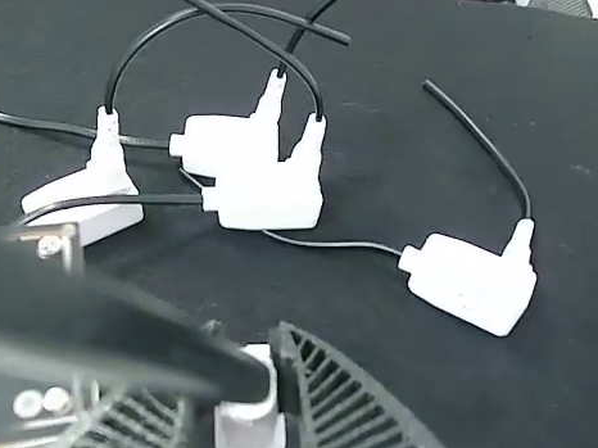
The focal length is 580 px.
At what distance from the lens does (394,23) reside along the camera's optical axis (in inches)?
15.15

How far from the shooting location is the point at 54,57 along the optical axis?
1.149 ft

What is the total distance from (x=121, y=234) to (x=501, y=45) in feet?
0.858

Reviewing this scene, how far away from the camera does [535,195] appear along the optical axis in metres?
0.305

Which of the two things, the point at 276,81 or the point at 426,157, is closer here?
the point at 276,81

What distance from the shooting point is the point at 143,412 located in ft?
0.314

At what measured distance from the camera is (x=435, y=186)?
305 millimetres

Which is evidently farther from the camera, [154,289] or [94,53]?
[94,53]

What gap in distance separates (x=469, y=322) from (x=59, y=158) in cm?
22.0

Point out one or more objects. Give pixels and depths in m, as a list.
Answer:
- small white two-prong plug (247, 428): 0.114 m

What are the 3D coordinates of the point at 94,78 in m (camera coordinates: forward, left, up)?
(0.341, 0.119, 0.084)

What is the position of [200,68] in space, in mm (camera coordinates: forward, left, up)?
(350, 59, 92)

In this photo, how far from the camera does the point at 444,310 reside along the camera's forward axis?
0.262 metres

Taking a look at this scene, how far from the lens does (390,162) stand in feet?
1.030

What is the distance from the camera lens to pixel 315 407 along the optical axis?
0.101 m

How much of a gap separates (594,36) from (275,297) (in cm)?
28.1

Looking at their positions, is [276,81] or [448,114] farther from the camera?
[448,114]

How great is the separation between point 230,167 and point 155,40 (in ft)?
0.410
